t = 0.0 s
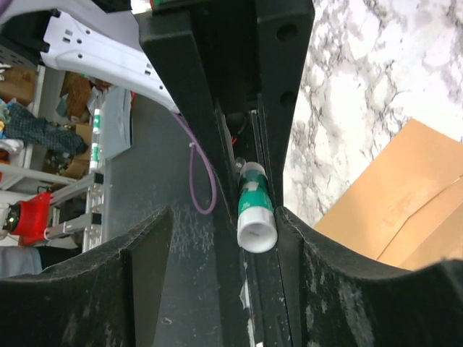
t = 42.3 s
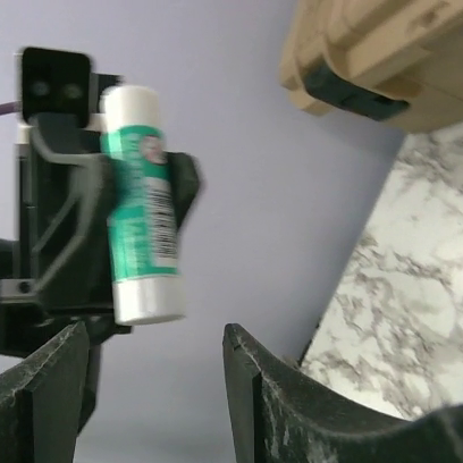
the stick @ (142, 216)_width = 17mm
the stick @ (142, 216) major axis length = 75mm
